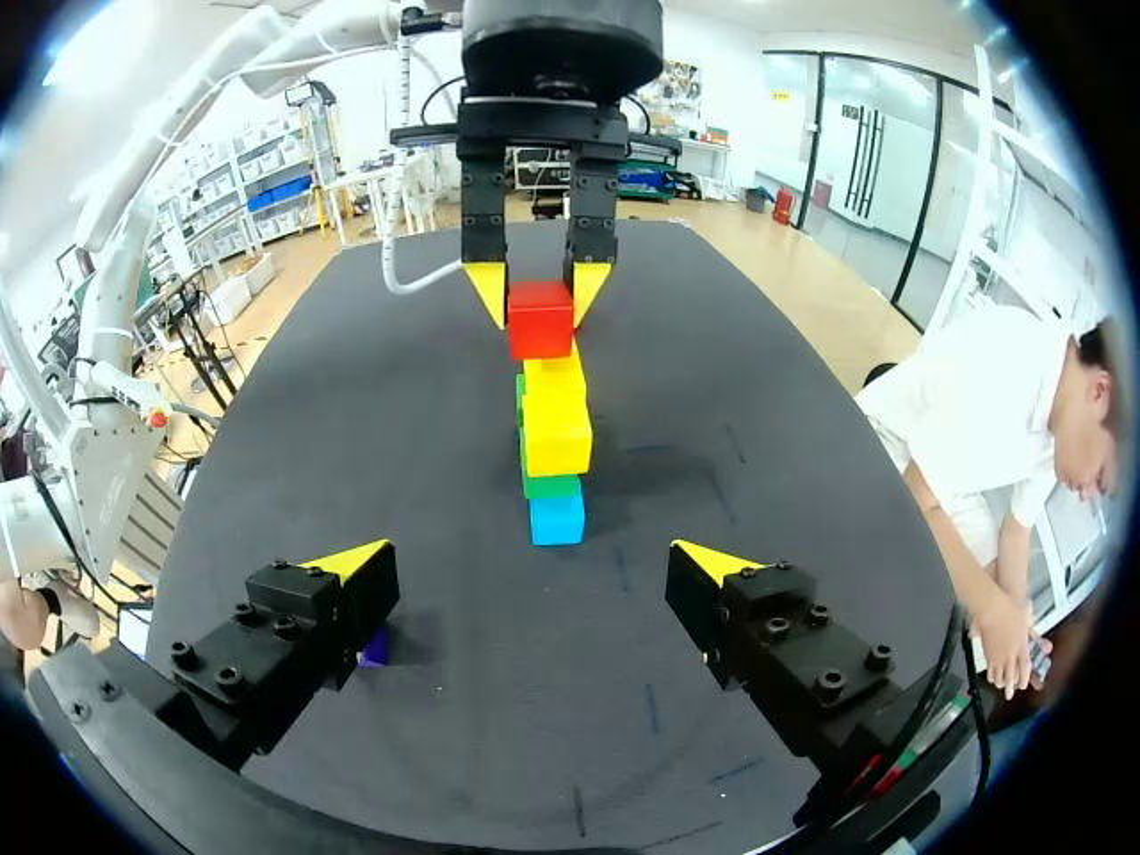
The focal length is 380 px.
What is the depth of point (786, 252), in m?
2.56
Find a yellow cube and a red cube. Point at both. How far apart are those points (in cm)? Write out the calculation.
Yellow cube: at (556, 419), depth ~ 17.4 cm
Red cube: at (540, 307), depth ~ 17.3 cm
Offset in the image plane ~ 5.3 cm
Depth offset = 17.4 - 17.3 = 0.1 cm
Total distance = sqrt(offset in the image plane**2 + depth offset**2) = sqrt(5.3**2 + 0.1**2) = 5.3 cm
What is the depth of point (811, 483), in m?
0.24
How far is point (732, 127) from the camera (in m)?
2.95
